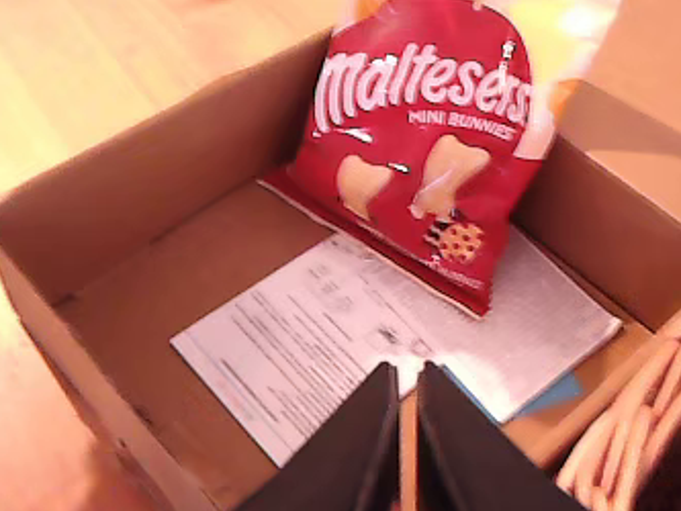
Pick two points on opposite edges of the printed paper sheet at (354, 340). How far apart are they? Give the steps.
Actual size ≈ 17.1 cm
Endpoints: (196, 372), (584, 294)
Apparent size = √((584 - 196)² + (372 - 294)²) = 396 px
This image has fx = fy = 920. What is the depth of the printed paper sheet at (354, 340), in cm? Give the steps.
Distance from the camera = focal length × actual size / apparent size = 920 × 17.1 / 396 = 39.7 cm
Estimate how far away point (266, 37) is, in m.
0.51
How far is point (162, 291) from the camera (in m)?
0.39
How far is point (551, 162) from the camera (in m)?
0.40
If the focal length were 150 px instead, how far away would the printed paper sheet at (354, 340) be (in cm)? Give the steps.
Distance from the camera = focal length × actual size / apparent size = 150 × 17.1 / 396 = 6.5 cm
